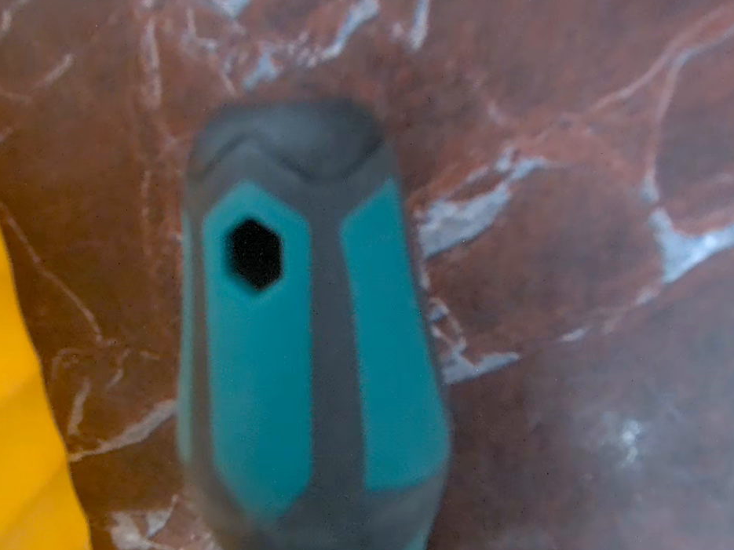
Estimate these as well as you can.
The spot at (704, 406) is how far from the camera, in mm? 78
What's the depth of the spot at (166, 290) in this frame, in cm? 8
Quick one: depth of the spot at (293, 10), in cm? 7
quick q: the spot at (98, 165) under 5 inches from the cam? Yes
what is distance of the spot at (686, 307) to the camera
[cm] 7
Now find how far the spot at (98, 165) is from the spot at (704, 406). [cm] 9
